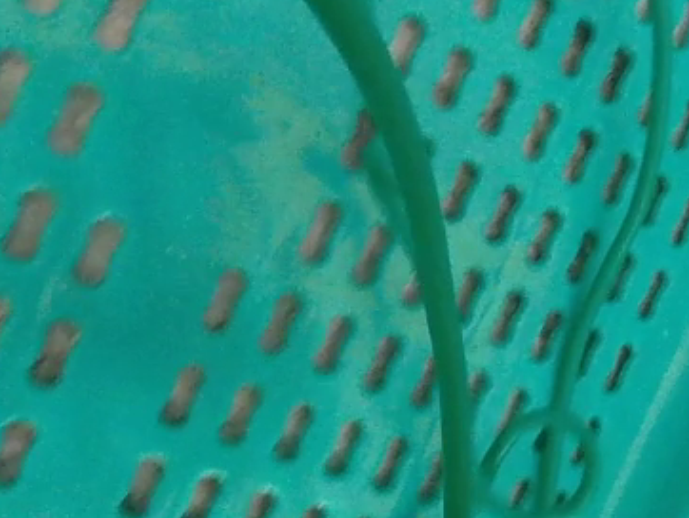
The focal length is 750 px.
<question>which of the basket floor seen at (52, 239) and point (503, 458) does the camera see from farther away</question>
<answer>That's point (503, 458).</answer>
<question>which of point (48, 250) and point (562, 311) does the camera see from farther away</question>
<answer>That's point (562, 311).</answer>
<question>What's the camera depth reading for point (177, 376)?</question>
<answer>Point (177, 376) sits about 111 mm away.</answer>
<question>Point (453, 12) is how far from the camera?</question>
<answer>Maybe 115 mm.</answer>
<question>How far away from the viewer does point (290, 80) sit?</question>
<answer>The depth is 110 mm.</answer>
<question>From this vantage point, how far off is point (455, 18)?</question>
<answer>I'd say 115 mm.</answer>
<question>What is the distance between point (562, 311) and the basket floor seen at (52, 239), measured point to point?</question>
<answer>roughly 80 mm</answer>
